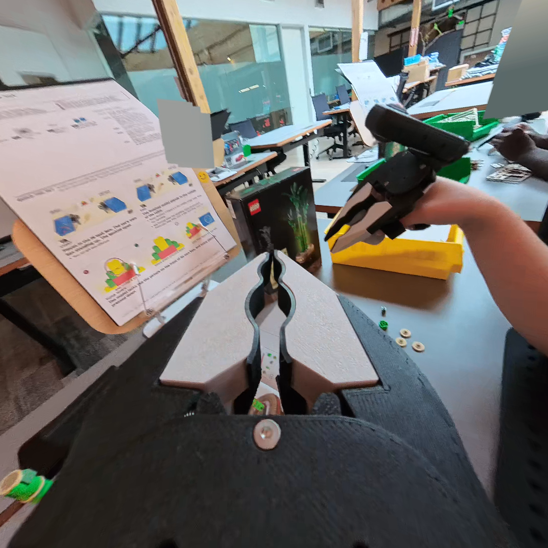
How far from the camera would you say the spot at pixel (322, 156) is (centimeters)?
It's 475.4 centimeters away.
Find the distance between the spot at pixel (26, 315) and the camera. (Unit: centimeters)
215.5 centimeters from the camera.
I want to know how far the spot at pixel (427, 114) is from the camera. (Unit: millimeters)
1501 millimeters or so.
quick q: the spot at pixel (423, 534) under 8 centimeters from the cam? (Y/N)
Y
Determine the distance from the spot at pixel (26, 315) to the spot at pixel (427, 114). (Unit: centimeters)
It comes to 367.6 centimeters.
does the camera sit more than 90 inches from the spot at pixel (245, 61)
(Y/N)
Y
